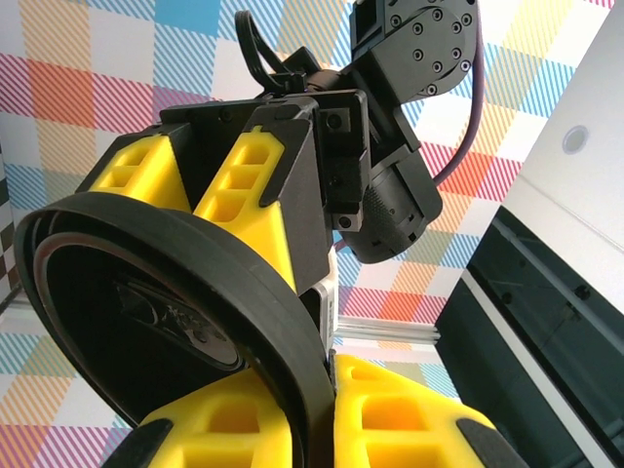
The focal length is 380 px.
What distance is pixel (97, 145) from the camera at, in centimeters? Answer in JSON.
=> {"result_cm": 62.6}
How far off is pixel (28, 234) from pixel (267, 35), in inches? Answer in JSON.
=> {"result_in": 21.4}
